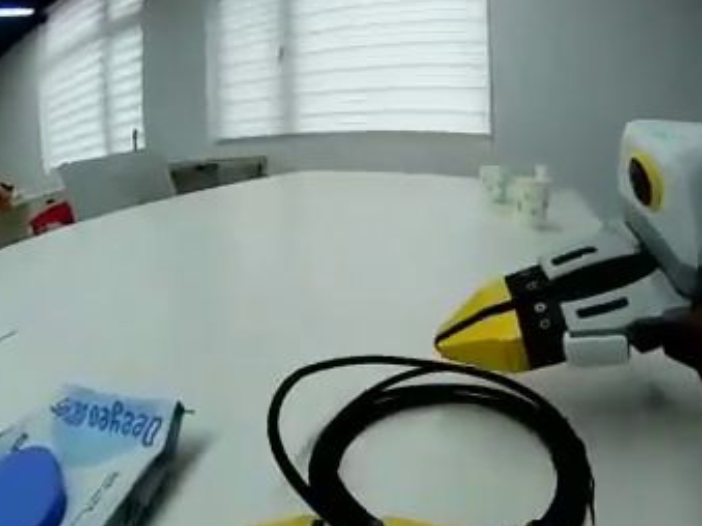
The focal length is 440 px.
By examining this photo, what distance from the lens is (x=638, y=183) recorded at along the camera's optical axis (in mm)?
160

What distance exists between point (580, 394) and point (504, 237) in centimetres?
40.4

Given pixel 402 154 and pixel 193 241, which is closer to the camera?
pixel 193 241

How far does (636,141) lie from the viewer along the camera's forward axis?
153 mm

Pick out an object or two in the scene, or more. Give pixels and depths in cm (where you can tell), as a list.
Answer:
- large white table [326, 257]: 51.1 cm
- coiled black cable [433, 458]

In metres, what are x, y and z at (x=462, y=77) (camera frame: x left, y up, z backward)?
(-0.522, 0.899, -1.932)

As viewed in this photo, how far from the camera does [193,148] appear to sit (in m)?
2.643

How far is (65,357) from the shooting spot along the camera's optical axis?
0.279m

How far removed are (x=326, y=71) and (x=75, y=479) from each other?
232.8 centimetres

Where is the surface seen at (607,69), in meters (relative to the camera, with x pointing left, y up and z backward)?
(-1.147, 0.924, -1.622)

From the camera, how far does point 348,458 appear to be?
0.186 meters

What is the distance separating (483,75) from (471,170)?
18.75 inches

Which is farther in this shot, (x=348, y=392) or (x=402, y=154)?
(x=402, y=154)

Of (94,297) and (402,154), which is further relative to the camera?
(402,154)

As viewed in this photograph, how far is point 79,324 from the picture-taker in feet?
1.110

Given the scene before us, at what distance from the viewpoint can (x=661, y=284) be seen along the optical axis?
16.4 centimetres

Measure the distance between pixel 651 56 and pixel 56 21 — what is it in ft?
14.889

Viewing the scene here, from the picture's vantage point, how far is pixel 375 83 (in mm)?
2109
